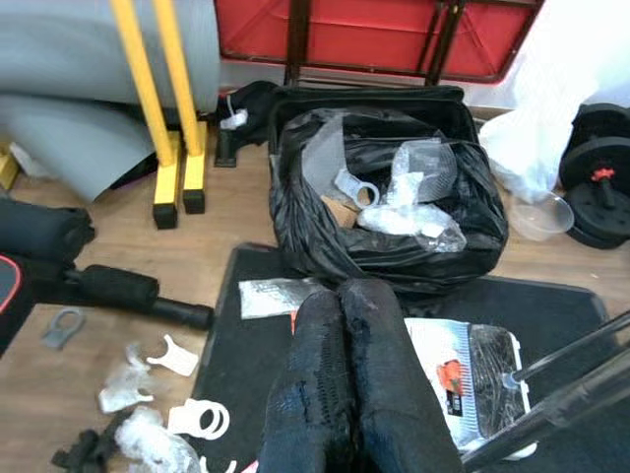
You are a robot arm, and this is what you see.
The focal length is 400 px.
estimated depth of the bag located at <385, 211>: 85.5 centimeters
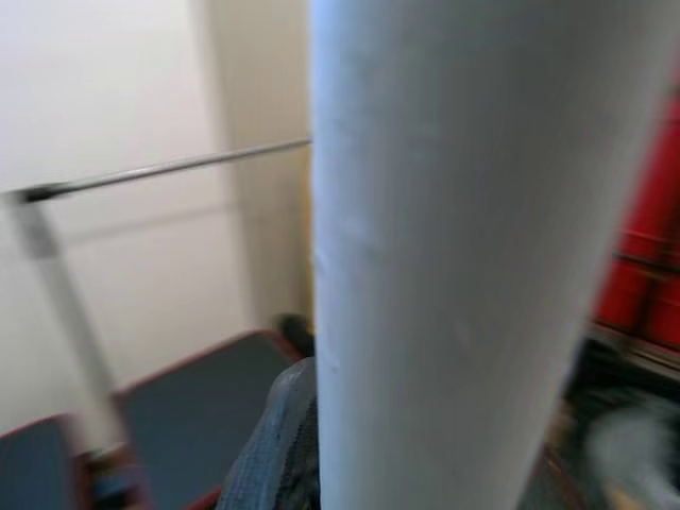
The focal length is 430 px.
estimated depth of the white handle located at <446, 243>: 4.7 centimeters
